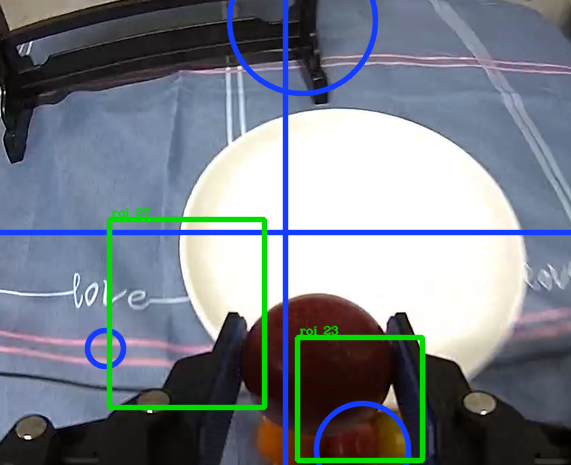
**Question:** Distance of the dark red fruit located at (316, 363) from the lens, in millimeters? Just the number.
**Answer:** 98

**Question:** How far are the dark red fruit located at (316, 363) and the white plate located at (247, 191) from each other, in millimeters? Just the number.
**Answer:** 251

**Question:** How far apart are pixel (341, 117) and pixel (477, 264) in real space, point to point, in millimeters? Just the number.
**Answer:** 173

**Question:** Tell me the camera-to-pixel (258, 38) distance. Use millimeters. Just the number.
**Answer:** 427

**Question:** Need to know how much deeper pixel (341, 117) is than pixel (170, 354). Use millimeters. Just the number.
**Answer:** 93

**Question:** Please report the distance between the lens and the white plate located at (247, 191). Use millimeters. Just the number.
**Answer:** 338

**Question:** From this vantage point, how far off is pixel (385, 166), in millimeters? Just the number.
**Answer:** 356

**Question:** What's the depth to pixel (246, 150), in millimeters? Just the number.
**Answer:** 343

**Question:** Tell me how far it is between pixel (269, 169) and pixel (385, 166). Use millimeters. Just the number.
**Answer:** 101

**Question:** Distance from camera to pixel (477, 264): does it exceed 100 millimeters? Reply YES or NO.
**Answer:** YES

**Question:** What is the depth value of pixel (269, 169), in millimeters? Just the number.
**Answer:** 349

